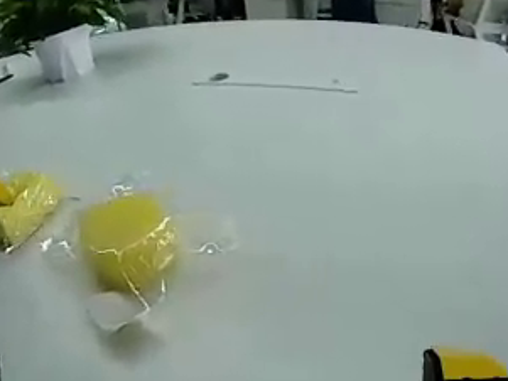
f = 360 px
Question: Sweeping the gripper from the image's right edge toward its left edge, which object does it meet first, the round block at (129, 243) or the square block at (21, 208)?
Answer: the round block

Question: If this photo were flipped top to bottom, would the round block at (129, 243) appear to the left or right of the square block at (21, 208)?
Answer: right

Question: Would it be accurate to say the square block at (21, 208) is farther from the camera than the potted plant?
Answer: no

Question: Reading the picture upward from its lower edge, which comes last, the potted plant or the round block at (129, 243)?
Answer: the potted plant

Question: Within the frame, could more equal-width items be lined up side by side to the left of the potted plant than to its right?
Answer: no

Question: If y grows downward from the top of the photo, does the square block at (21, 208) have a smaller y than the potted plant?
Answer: no

